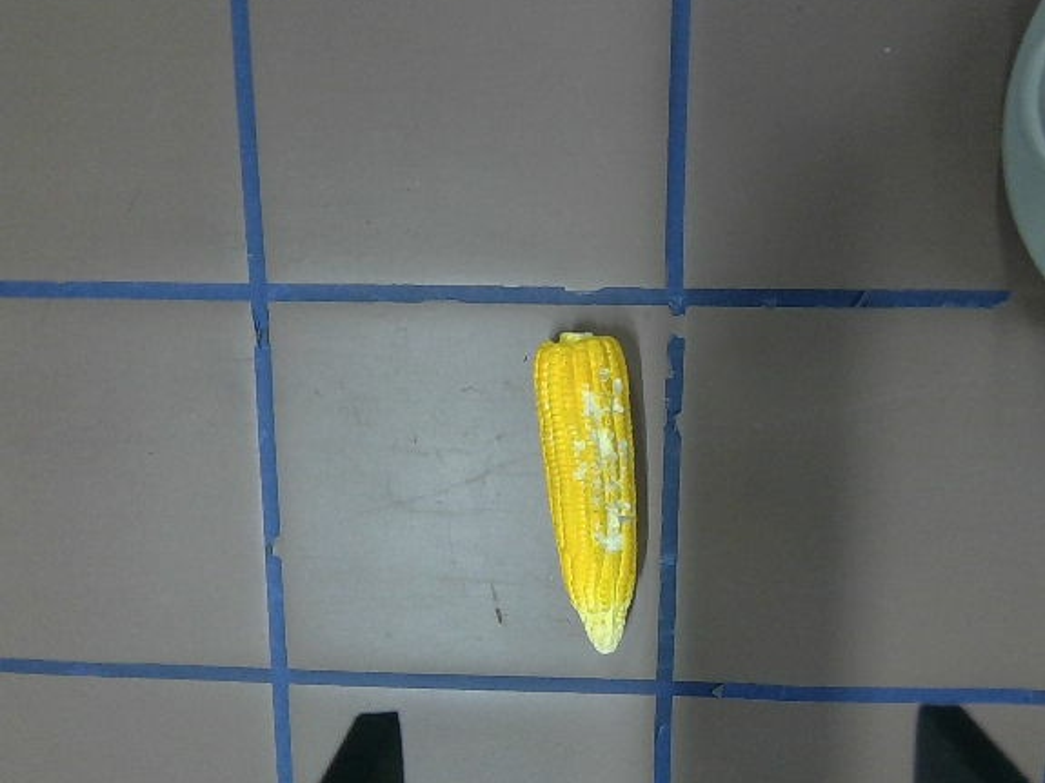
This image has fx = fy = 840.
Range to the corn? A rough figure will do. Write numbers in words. Forty-five centimetres
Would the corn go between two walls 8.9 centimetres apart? Yes
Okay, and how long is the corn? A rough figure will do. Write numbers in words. Nineteen centimetres
